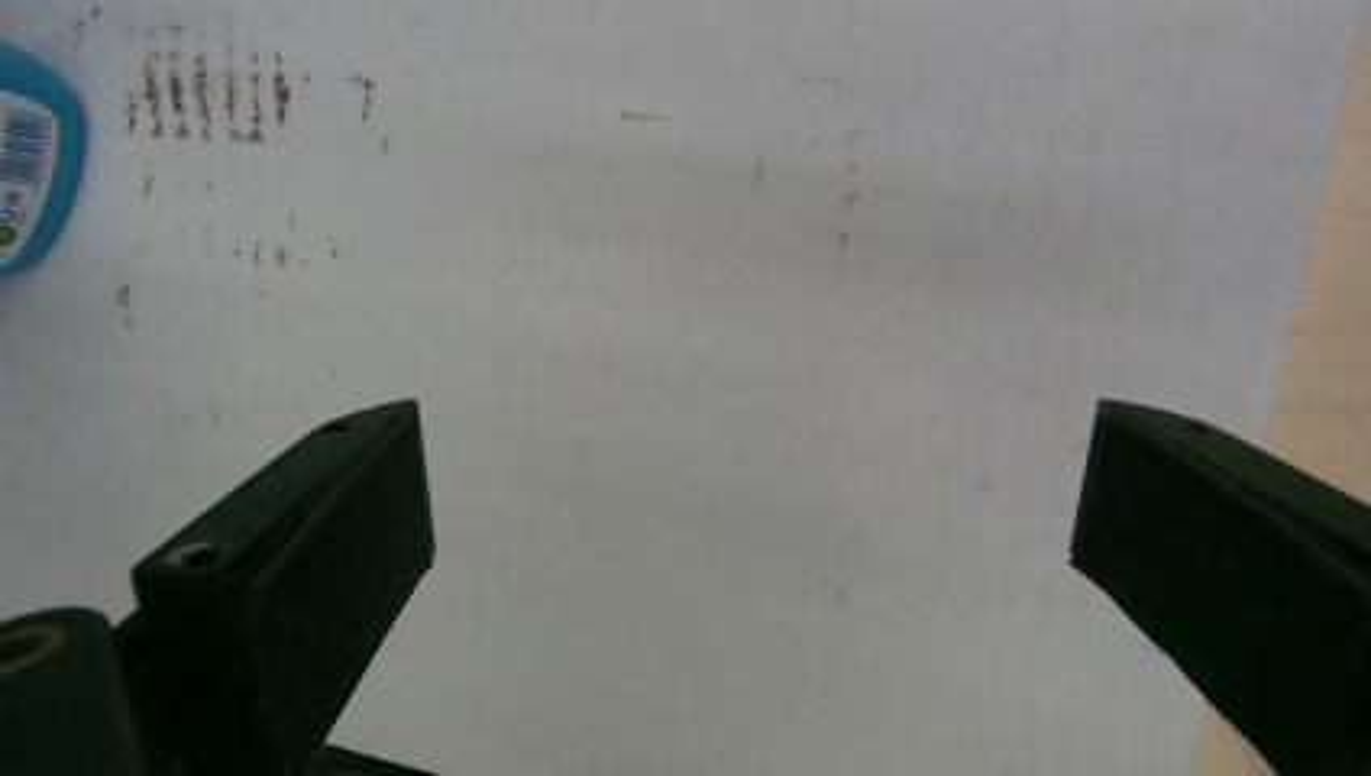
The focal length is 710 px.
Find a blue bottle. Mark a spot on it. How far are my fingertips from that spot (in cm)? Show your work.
Where the fingertips would meet: at (740, 428), depth ≈ 11.2 cm
Blue bottle: at (40, 105), depth ≈ 24.8 cm
Forward = object depth − fingertip depth = 24.8 − 11.2 = 13.6 cm
Right of the fingertips ≈ -23.6 cm
Down from the fingertips ≈ -10.6 cm
Total distance = √(forward² + right² + down²) = √(13.6² + (-23.6)² + (-10.6)²) = 29.2 cm
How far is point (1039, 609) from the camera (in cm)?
20.1
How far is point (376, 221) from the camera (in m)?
0.238
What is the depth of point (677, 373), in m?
0.218
